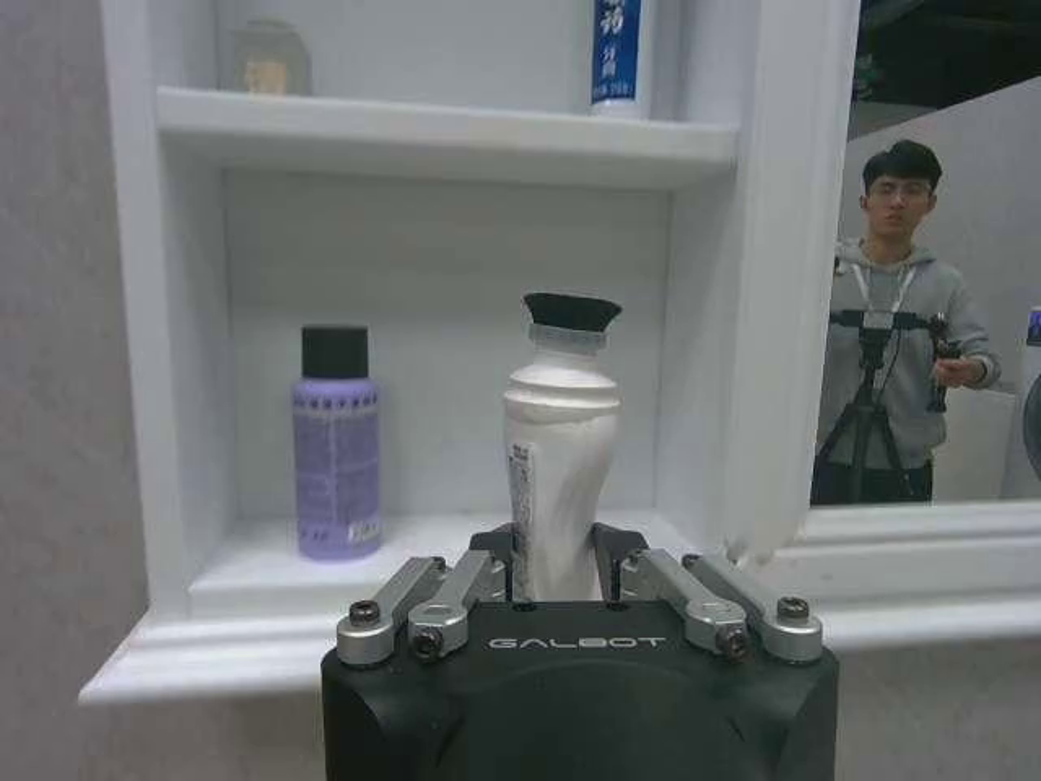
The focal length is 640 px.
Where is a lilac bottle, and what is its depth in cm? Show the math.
Location: (337, 445)
Edge pixels: (334, 327), (338, 558)
Span in pixels = sqrt((338 - 334)**2 + (558 - 327)**2) = 231 px
Actual span ~ 11.9 cm
Depth = focal length * actual span / span in pixels = 640 * 11.9 / 231 = 33.0 cm
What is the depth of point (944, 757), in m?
0.490
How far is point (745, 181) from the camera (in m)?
0.297
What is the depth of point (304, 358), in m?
0.325
